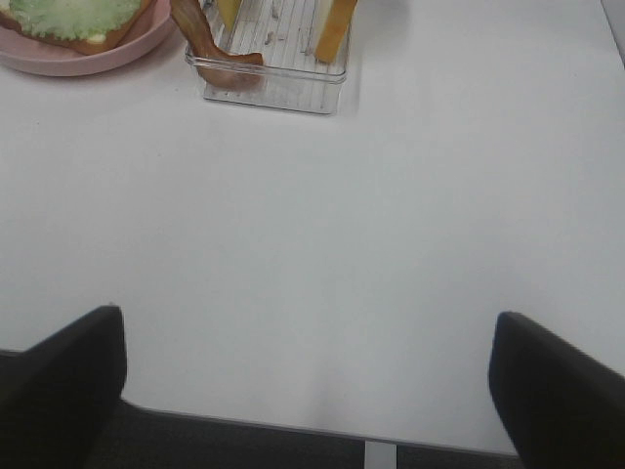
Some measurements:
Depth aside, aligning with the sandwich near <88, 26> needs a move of 18.7 cm left and 7.3 cm up.
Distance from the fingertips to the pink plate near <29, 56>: 43.7 cm.
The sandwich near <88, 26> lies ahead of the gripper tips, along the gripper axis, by 36.2 cm.
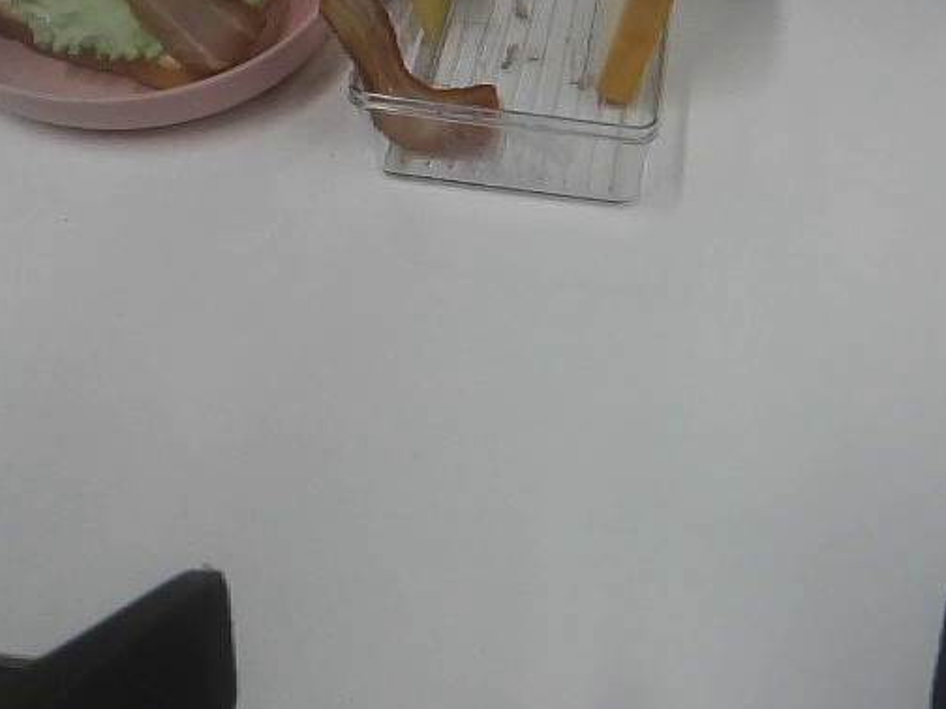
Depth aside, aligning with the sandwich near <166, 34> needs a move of 18.6 cm left and 7.3 cm up.
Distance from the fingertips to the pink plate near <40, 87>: 44.2 cm.
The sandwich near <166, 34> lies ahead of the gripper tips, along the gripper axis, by 36.1 cm.
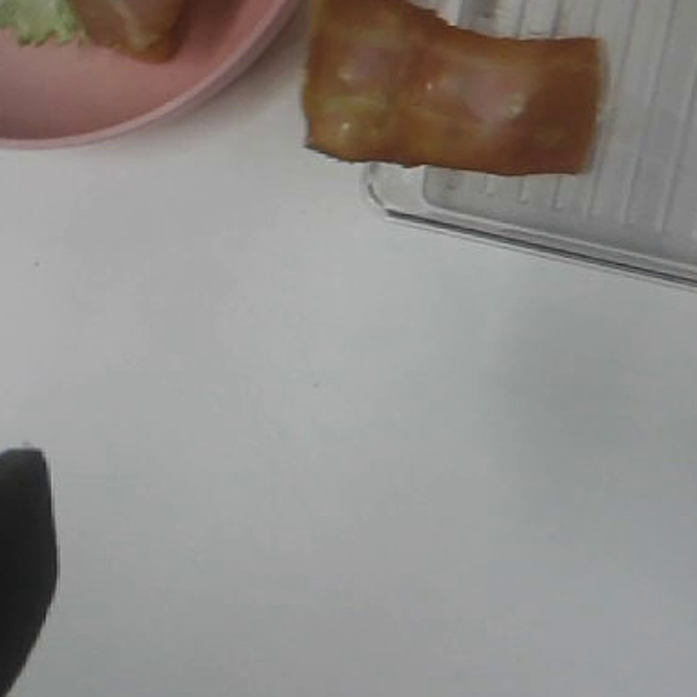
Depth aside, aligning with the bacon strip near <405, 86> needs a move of 0.4 cm right and 3.3 cm up.
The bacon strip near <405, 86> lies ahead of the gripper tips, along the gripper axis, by 14.4 cm.
